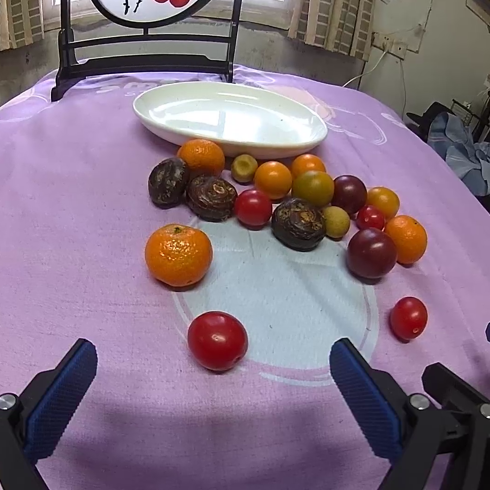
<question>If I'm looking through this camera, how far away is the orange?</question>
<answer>Roughly 6.6 inches.</answer>
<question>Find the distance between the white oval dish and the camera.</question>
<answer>14.4 inches or so.</answer>
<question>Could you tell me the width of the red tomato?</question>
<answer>1.2 inches wide.</answer>
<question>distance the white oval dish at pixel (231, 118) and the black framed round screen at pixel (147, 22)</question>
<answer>Best guess: 11.6 inches.</answer>
